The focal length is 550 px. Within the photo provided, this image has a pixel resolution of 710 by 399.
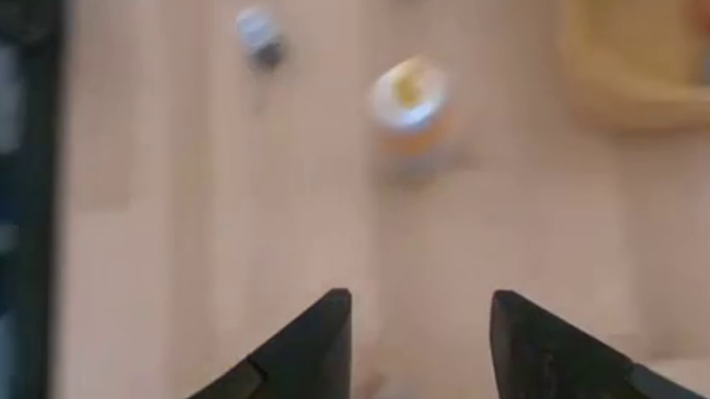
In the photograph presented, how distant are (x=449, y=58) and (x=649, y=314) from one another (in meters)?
0.182

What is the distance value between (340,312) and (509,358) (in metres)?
0.033

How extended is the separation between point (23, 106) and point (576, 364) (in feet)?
1.249

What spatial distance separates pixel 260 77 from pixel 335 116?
2.09 inches

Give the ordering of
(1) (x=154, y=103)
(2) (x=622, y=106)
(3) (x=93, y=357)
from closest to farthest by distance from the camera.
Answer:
1. (2) (x=622, y=106)
2. (3) (x=93, y=357)
3. (1) (x=154, y=103)

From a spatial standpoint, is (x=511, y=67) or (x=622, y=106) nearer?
(x=622, y=106)

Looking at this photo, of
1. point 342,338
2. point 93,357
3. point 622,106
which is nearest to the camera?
point 342,338

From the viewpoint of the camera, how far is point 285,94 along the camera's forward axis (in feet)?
1.115

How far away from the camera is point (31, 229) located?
1.112 ft

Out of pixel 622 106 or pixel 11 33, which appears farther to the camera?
pixel 11 33

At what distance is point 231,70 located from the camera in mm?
347

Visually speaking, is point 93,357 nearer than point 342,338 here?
No

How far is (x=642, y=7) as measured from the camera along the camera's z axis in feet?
1.057

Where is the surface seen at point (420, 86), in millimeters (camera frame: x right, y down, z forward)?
(27, -46, 229)

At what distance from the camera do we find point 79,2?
37.1 centimetres

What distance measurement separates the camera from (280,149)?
333 mm

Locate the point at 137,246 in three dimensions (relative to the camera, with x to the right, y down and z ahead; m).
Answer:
(-0.128, 0.028, 0.331)

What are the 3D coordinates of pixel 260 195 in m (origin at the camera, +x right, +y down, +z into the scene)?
(-0.055, -0.002, 0.329)

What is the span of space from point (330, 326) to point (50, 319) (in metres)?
0.304

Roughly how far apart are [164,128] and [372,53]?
0.134 m

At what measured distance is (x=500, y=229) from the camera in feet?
1.009

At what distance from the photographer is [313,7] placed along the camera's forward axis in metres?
0.349

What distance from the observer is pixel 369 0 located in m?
0.346
